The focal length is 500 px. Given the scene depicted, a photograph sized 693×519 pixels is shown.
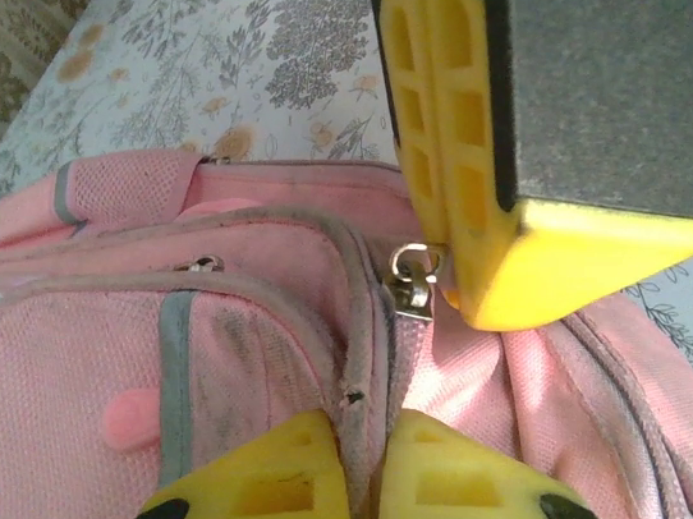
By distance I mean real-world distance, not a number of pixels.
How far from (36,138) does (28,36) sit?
141mm

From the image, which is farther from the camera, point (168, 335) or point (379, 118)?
point (379, 118)

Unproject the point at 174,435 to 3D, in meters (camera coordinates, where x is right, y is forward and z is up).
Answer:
(-0.042, 0.121, -0.043)

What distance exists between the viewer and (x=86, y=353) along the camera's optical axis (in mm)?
139

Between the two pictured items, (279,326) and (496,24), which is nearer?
(496,24)

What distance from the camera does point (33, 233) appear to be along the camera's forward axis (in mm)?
266

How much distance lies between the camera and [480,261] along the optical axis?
0.261ft

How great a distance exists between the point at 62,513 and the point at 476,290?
4.79 inches

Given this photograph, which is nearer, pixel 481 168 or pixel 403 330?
pixel 481 168

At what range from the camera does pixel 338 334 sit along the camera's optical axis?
109 mm

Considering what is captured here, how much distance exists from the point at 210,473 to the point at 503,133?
61 millimetres

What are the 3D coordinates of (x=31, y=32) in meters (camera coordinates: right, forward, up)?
(-0.313, 0.495, 0.226)

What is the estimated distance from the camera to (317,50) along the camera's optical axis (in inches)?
13.79

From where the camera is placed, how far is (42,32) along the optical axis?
1.658 feet

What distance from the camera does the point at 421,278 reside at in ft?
0.341

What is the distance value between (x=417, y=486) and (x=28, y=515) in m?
0.120

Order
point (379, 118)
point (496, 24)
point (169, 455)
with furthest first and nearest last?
point (379, 118)
point (169, 455)
point (496, 24)

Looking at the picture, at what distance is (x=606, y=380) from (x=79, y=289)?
14.2cm

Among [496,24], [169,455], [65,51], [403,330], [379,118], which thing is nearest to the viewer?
[496,24]

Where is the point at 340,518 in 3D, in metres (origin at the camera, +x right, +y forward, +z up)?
(-0.001, 0.061, -0.032)

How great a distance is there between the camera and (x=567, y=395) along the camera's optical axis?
0.110 meters

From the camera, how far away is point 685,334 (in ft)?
0.627
